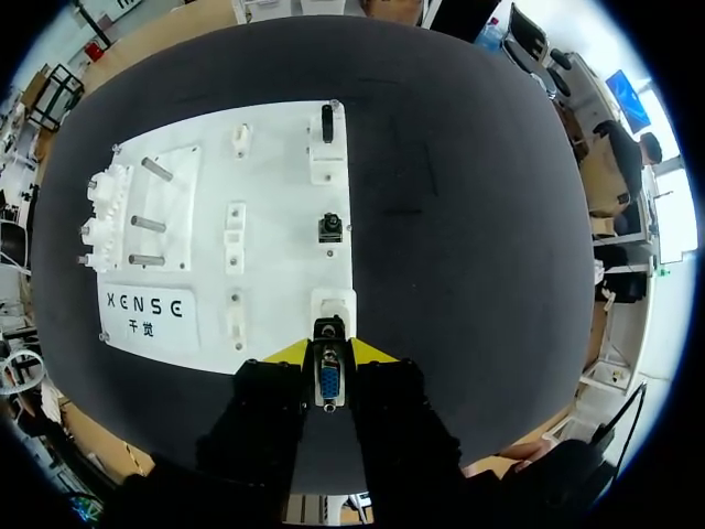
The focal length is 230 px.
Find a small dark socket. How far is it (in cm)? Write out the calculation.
Pixel: (327, 229)
Edge pixels: (330, 213), (330, 241)
Size in pixels = 241 − 213 = 28 px
Real size ≈ 2.0 cm
Depth = focal length × real size ÷ size in pixels = 230 × 2.0 ÷ 28 = 16.4 cm
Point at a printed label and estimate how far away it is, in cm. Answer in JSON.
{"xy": [144, 308], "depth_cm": 16.5}
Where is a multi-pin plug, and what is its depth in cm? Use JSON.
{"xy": [327, 381], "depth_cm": 9.8}
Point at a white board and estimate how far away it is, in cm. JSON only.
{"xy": [275, 164], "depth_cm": 18.4}
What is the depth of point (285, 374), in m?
0.08
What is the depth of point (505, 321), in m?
0.20
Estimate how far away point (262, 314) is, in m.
0.18
